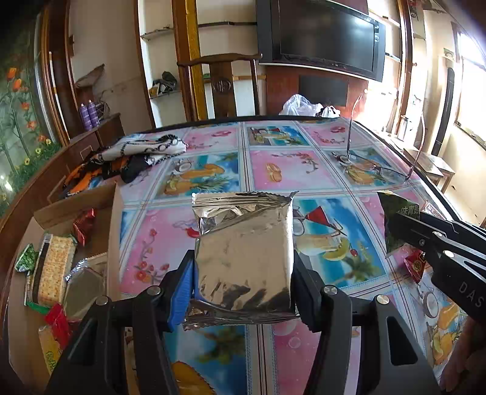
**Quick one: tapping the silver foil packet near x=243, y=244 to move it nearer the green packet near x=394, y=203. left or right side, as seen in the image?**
Left

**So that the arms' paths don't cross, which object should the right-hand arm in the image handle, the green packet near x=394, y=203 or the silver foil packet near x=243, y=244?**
The green packet

